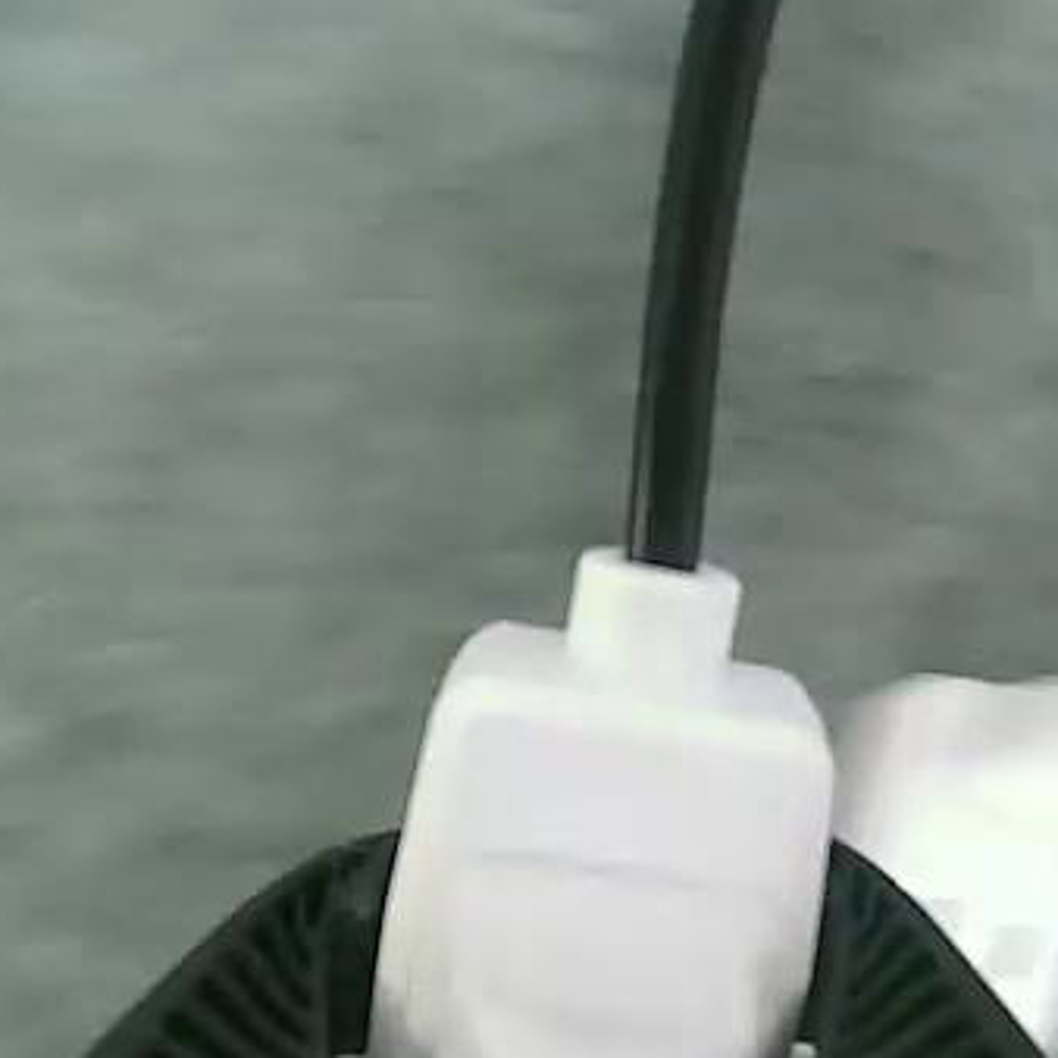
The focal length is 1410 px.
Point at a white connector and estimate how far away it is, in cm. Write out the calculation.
Location: (593, 971)
Edge pixels: (382, 941), (795, 1010)
Span in pixels = √((795 − 382)² + (1010 − 941)²) = 419 px
Real span ≈ 3.3 cm
Distance from the camera = focal length × real span ÷ span in pixels = 1410 × 3.3 ÷ 419 = 11.1 cm
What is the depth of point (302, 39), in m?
0.186
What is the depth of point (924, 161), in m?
0.197
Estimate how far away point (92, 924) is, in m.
0.186
